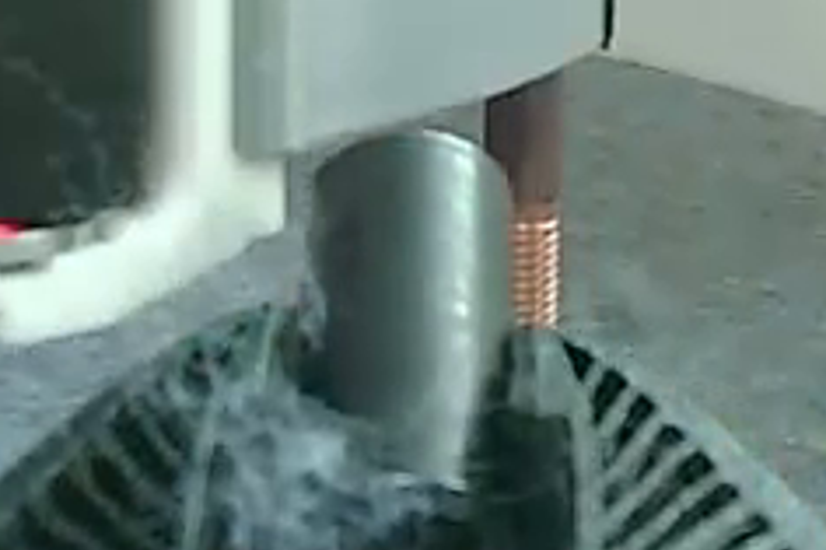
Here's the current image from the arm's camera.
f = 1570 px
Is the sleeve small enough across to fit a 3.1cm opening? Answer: yes
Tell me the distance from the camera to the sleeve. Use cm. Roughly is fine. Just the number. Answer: 11
